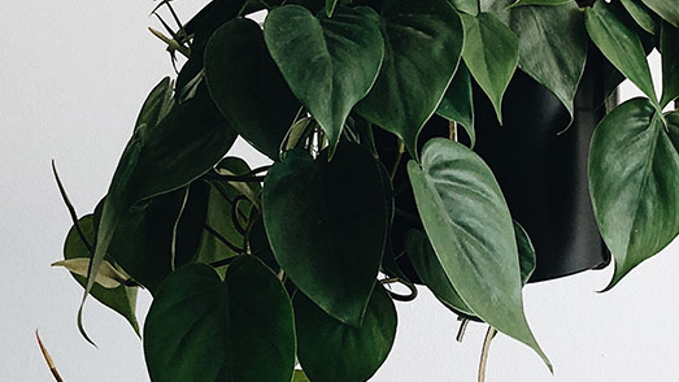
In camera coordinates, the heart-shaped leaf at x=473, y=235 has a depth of 750 mm.
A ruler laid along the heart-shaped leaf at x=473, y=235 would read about 110 mm.
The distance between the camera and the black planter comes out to 854 mm.
